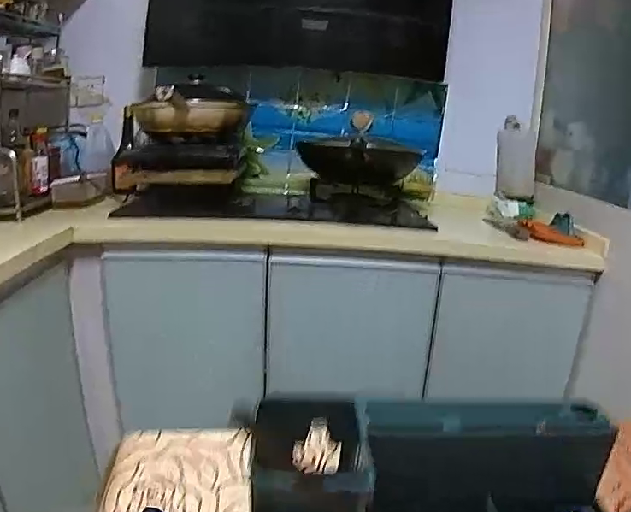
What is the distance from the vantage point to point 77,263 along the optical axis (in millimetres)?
1083

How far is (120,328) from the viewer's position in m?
1.122

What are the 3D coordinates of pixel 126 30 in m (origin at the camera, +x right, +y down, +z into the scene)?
(-0.591, -0.732, 1.478)

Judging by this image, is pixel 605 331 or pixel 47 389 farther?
pixel 605 331

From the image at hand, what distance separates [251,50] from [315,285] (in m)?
0.738

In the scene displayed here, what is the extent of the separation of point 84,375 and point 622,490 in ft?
3.690

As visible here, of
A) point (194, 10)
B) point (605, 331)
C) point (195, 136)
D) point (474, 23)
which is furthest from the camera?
point (474, 23)

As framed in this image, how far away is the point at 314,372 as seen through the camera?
3.793 feet

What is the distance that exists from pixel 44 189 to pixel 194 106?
480 millimetres

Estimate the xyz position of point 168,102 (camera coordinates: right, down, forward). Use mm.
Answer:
(-339, -365, 1159)

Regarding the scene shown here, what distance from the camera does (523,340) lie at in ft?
3.757

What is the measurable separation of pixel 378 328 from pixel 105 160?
0.961 metres

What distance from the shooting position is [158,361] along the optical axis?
3.749 ft

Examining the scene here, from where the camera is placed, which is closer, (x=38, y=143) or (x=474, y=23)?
(x=38, y=143)

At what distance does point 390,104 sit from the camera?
5.116ft

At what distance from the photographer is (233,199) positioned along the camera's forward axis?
1335 millimetres

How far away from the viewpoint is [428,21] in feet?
4.570

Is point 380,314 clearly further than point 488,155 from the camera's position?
No

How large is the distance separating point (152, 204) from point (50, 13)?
74.7 centimetres

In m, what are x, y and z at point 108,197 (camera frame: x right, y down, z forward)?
(-0.587, -0.189, 1.425)

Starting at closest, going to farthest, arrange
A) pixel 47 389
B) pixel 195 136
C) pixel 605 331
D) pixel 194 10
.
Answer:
pixel 47 389
pixel 605 331
pixel 195 136
pixel 194 10

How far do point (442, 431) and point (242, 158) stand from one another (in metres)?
1.180

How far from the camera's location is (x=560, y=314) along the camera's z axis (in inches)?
44.45
